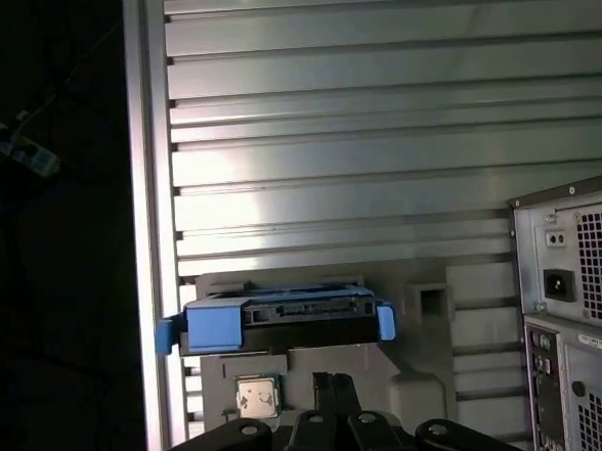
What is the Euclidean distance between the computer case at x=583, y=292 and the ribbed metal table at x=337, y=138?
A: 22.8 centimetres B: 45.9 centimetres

A: 22.8 centimetres

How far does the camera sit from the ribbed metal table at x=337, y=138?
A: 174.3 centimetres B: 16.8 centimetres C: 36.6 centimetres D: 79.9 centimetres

C: 36.6 centimetres

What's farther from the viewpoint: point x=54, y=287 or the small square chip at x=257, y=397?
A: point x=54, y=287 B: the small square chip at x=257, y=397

A: point x=54, y=287

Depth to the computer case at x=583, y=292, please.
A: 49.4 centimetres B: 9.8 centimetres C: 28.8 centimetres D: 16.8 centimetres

C: 28.8 centimetres

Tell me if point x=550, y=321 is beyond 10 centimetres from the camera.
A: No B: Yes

B: Yes

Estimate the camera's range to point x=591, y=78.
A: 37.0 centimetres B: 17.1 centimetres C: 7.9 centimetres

A: 37.0 centimetres

